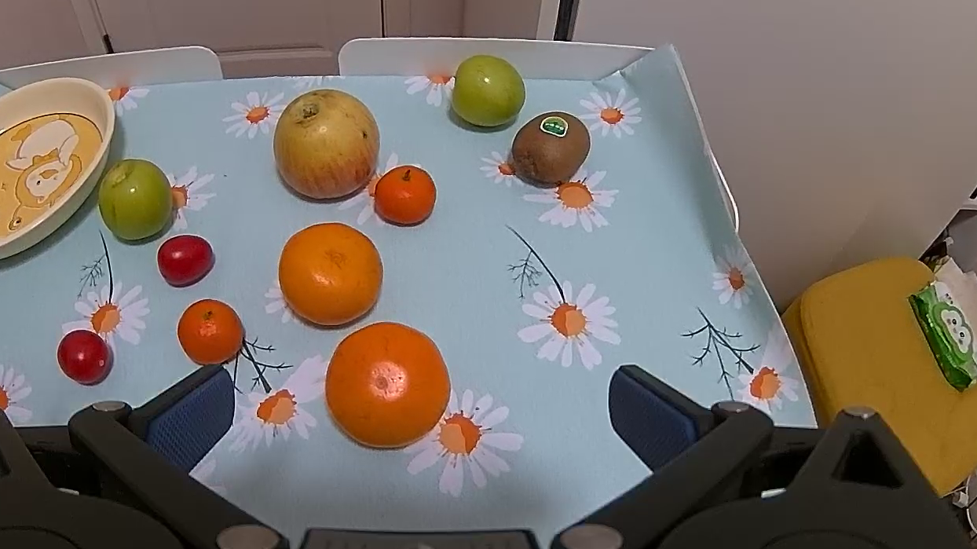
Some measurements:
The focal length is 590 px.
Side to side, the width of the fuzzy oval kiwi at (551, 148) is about 49 millimetres.
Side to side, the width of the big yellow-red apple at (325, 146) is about 71 millimetres.
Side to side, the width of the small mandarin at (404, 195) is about 43 millimetres.
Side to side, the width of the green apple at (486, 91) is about 55 millimetres.
